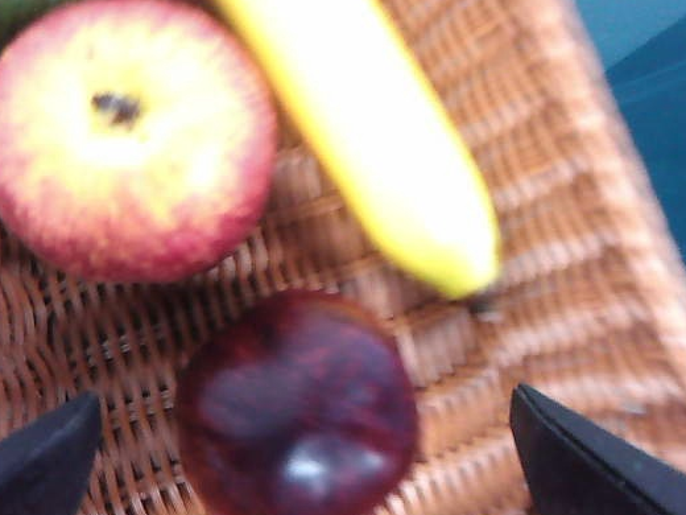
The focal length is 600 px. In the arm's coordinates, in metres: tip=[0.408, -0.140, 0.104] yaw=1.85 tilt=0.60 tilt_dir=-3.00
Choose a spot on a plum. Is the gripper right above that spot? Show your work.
Plum: pixel (300, 413)
Where the gripper would land: (311, 405)
Offset right in the picture ~ -0.003 m
Offset up in the picture ~ -0.002 m
Picture right, in the arm's axes = (cos(yaw), sin(yaw)) = (cos(1.85), sin(1.85)) = (-0.276, 0.961)
Picture up, in the arm's axes = (-sin(yaw), cos(yaw)) = (-0.961, -0.276)
Move = offset right * picture right + offset up * picture up = -0.003 * (-0.276, 0.961) + (-0.002) * (-0.961, -0.276) = (0.003, -0.002) m
Target = tip + move = (0.408, -0.140) + (0.003, -0.002) = (0.411, -0.142) m
Length of the move = sqrt(0.003**2 + (-0.002)**2) = 0.004 m
Lined up (within 0.02 m)? 0.004 < 0.02, so yes
